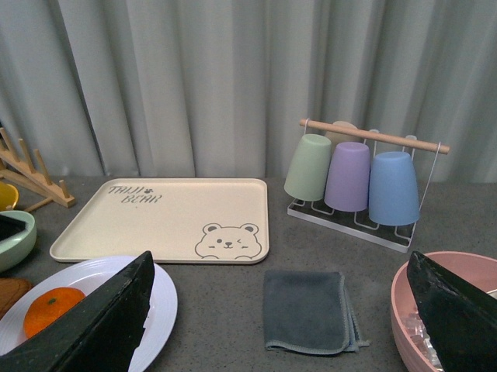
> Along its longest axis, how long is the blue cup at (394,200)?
0.121 m
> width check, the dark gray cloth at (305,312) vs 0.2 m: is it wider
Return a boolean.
false
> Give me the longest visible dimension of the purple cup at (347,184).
0.119 m
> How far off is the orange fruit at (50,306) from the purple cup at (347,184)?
0.465 m
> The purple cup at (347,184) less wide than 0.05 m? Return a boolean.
false
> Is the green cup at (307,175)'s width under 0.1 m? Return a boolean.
true
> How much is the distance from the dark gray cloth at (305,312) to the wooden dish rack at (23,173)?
0.690 m
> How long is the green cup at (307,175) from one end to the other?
0.124 m
